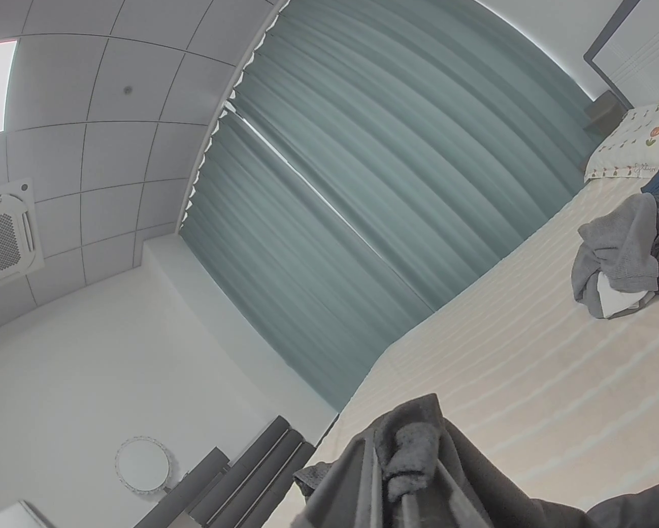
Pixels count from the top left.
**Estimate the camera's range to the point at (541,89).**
about 106.1 cm

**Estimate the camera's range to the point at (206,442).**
about 206.8 cm

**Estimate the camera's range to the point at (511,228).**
about 134.9 cm

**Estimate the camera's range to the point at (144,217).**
about 253.3 cm

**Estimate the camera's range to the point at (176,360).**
about 247.9 cm

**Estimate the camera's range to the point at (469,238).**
about 149.9 cm

